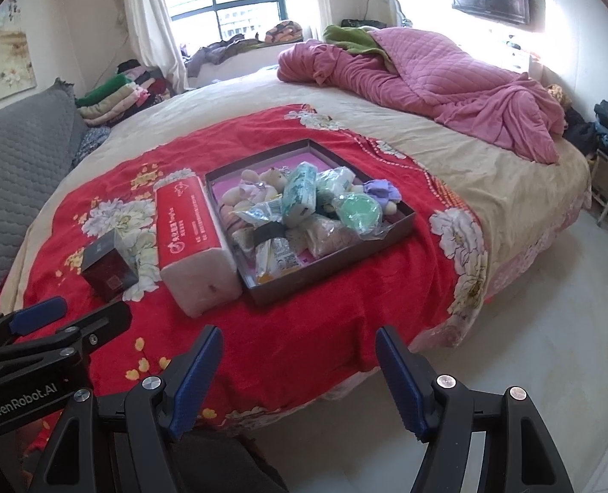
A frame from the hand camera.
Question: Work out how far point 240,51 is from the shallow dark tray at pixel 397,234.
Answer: 306.4 cm

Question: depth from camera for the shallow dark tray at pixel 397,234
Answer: 31.5 cm

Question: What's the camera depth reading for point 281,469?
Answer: 47.7 cm

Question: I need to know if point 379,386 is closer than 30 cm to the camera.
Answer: no

